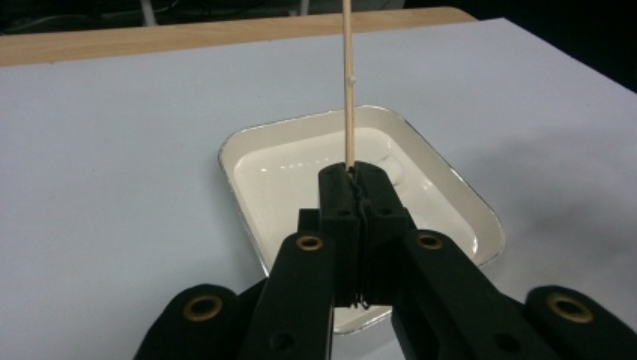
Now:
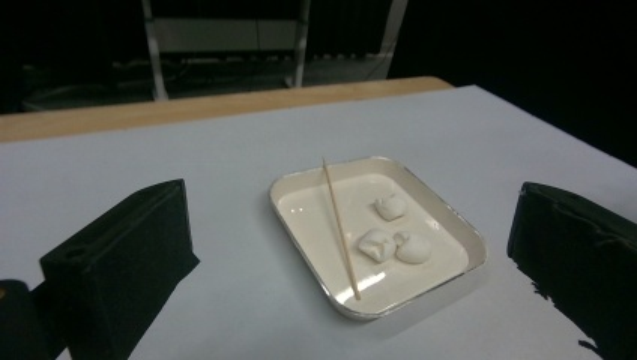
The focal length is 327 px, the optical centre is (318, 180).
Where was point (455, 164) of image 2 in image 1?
[472, 116]
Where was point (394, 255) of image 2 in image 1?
hidden
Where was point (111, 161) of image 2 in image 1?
[24, 104]
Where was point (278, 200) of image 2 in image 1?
[236, 161]
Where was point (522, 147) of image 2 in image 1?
[556, 97]
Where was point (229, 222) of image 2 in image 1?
[166, 190]
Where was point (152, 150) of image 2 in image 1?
[82, 91]
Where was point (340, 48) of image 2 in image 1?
out of view
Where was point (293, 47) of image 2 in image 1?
out of view
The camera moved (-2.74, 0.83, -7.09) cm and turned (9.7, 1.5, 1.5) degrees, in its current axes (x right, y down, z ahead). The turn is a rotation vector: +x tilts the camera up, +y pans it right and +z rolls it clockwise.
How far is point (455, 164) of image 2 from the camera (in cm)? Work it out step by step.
Match in image 1: (472, 116)
Lens distortion: small
Corrected for the turn = (472, 116) rotated by (-9.7, -1.5, -1.5) degrees = (458, 169)
Parallax in y = 169 - 164 = 5 px, too small to triangulate
Depth by eye ≈ 39.7 cm
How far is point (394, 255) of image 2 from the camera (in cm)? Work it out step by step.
Match in image 1: hidden, so can't triangulate
Depth by eye ≈ 26.8 cm
